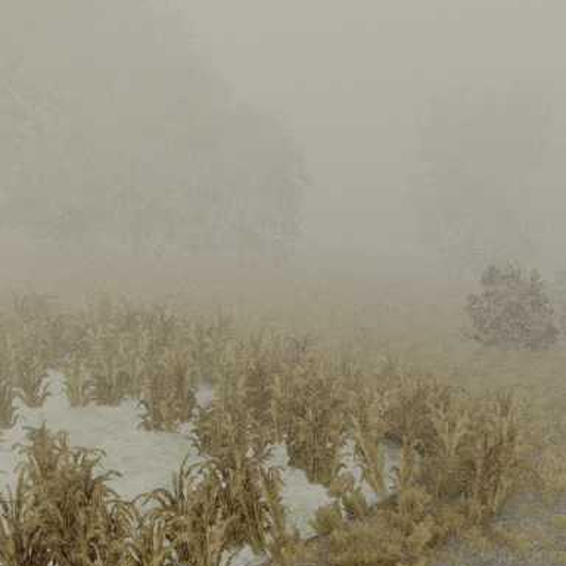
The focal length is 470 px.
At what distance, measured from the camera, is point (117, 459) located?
9684 mm

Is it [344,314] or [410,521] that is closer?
[410,521]

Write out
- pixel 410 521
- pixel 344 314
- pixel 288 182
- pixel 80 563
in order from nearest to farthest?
1. pixel 80 563
2. pixel 410 521
3. pixel 344 314
4. pixel 288 182

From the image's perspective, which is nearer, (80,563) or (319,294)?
(80,563)

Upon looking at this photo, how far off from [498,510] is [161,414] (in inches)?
276

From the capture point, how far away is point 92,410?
38.2ft

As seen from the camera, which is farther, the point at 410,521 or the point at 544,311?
the point at 544,311

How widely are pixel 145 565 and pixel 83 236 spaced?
2805 cm

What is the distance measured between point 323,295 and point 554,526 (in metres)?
20.6

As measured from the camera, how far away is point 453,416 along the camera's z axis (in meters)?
8.44

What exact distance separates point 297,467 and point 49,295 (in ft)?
32.6

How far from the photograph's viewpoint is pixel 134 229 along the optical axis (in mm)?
32540

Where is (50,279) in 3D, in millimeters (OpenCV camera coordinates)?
(-10404, 31, 22870)

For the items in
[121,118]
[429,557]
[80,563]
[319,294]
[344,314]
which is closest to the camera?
[80,563]

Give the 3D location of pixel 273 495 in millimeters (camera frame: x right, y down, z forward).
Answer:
(-142, 3302, 6943)

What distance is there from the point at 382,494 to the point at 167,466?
4.39 meters

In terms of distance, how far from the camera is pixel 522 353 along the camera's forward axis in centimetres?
1869

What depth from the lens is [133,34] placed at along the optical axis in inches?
1239

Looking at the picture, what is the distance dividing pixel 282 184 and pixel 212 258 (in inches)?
373
